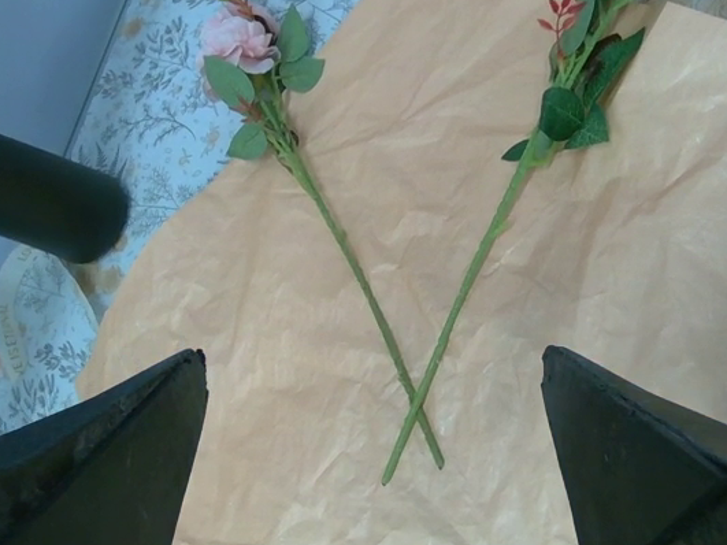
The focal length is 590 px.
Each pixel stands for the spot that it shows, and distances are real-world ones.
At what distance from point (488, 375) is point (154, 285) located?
310 millimetres

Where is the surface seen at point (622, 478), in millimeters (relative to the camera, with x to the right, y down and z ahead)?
(44, 35, 99)

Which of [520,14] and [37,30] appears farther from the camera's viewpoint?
[37,30]

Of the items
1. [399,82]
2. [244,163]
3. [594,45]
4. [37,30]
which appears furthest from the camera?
[37,30]

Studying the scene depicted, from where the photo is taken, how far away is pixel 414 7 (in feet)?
1.588

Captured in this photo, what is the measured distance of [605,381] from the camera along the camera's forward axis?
0.112 metres

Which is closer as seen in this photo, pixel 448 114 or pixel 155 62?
pixel 448 114

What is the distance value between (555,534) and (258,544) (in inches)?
8.45

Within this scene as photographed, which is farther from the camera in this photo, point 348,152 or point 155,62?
point 155,62

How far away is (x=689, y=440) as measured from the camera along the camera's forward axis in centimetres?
8.3

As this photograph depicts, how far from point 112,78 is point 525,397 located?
1.957ft

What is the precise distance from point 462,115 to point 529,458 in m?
0.242

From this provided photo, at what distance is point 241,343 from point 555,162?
0.273 m

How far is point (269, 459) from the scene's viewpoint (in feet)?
1.441

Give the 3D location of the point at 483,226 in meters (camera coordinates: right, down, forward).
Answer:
(0.081, -0.031, 0.399)

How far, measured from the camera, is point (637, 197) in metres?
0.334

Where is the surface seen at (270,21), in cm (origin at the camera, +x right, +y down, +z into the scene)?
(-8.3, -22.4, 53.4)

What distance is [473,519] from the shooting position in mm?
353

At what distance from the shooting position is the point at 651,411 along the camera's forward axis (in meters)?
0.096

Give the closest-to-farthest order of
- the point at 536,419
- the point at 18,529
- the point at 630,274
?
the point at 18,529, the point at 630,274, the point at 536,419

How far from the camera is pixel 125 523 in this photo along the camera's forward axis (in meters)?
0.101

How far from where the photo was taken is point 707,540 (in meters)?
0.073

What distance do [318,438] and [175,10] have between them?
1.659 ft
